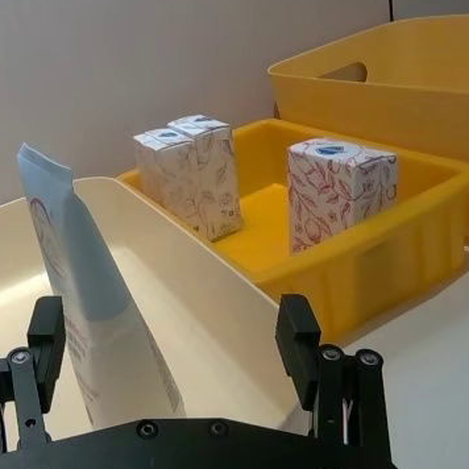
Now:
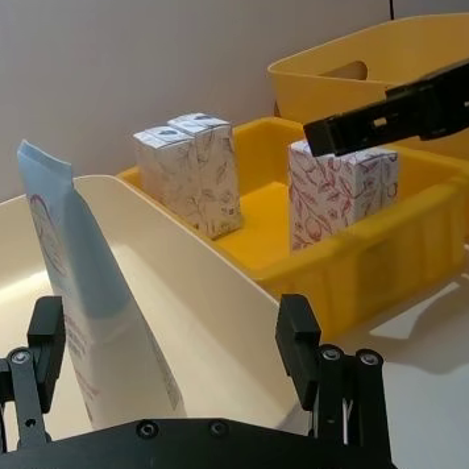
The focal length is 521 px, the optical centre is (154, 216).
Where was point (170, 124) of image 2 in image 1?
[170, 126]
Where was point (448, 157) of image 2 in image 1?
[448, 159]
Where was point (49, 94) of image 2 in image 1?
[49, 96]
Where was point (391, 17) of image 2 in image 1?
[391, 19]
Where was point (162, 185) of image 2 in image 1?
[162, 187]
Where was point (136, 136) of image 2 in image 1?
[136, 138]
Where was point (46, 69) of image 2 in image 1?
[46, 71]
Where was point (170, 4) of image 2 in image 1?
[170, 7]
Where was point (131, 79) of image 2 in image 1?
[130, 82]
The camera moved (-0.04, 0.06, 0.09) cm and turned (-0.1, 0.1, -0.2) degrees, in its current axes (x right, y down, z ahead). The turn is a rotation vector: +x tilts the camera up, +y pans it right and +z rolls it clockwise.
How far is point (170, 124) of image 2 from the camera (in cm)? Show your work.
Match in image 1: (170, 126)
Lens distortion: small
With the camera's turn undone = (170, 126) rotated by (0.1, -0.1, 0.2) degrees = (169, 125)
Parallax in x = 169 - 170 = -1 px, too small to triangulate
Depth ≈ 46.4 cm
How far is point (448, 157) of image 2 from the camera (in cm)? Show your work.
Match in image 1: (448, 159)
Lens distortion: small
With the camera's turn undone = (448, 159) rotated by (0.1, -0.1, 0.2) degrees = (447, 159)
Parallax in y = 159 - 157 = 2 px, too small to triangulate
Depth ≈ 34.5 cm
